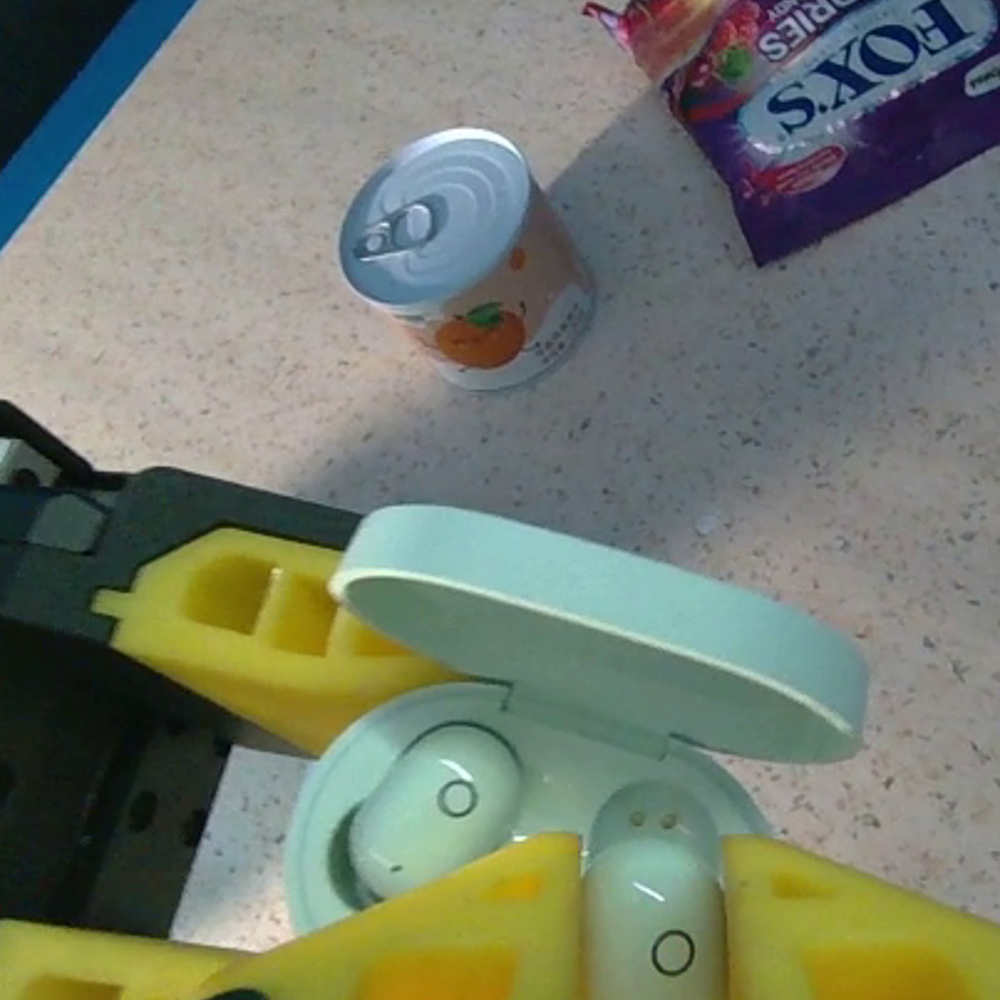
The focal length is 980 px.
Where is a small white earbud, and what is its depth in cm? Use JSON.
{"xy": [442, 807], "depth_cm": 10.7}
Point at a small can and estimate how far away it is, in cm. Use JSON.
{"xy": [457, 249], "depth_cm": 32.7}
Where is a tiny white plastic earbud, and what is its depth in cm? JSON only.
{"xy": [651, 887], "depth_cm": 8.7}
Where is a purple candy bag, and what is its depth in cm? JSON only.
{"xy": [839, 58], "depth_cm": 33.8}
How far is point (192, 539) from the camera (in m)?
0.128
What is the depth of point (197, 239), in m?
0.479
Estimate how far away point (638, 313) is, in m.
0.368
